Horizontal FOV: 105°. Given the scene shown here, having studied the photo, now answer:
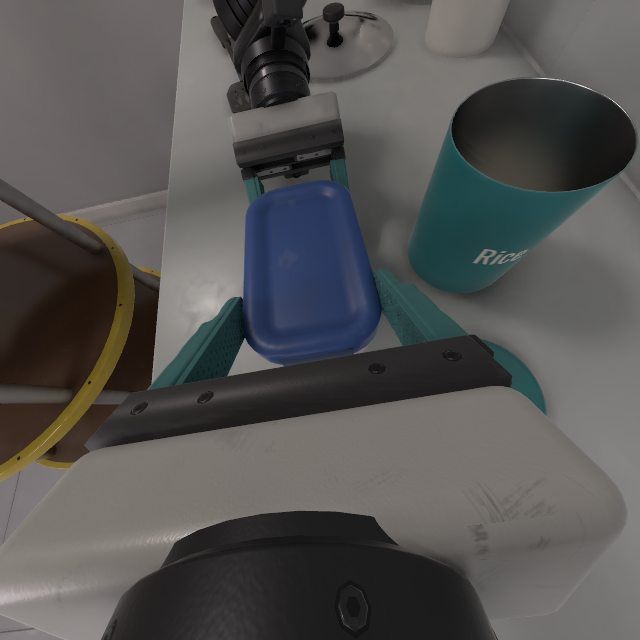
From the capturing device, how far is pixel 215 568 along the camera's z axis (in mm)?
30

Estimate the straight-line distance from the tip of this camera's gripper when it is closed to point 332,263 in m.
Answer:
0.03

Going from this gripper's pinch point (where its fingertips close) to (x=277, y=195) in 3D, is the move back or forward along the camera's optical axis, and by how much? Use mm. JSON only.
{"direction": "forward", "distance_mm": 42}

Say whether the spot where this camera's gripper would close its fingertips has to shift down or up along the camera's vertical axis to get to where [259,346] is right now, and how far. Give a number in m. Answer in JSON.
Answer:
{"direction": "down", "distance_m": 0.034}

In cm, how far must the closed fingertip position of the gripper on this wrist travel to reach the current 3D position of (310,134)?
17.7

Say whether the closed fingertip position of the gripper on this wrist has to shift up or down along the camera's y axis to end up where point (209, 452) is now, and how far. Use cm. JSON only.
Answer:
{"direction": "down", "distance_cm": 4.6}

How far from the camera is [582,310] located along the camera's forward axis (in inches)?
9.66

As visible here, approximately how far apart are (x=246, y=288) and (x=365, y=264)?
9.0cm

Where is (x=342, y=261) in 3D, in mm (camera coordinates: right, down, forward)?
(17, -45, 188)

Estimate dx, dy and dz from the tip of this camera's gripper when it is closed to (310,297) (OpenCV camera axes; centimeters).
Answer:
(0.1, 0.0, -0.7)

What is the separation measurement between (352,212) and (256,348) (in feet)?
0.44

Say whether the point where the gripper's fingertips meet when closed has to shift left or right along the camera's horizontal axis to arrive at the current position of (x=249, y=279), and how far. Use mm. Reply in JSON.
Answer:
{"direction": "left", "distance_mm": 46}

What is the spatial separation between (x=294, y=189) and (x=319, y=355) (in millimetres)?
161

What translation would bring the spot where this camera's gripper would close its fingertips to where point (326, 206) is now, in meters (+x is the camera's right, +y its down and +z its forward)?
(0.014, -0.084, 0.033)

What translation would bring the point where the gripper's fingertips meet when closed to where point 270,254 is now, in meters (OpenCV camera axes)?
(-0.033, -0.037, 0.017)

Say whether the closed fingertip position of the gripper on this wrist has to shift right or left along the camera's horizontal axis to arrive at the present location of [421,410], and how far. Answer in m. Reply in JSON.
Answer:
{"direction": "right", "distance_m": 0.030}

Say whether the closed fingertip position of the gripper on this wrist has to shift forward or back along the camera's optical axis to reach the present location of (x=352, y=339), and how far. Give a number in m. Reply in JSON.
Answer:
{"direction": "back", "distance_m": 0.030}

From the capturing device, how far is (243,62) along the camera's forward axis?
0.24 meters

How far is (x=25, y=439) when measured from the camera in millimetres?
402

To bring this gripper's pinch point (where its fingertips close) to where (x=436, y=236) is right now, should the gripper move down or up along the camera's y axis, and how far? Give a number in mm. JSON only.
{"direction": "up", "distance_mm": 57}
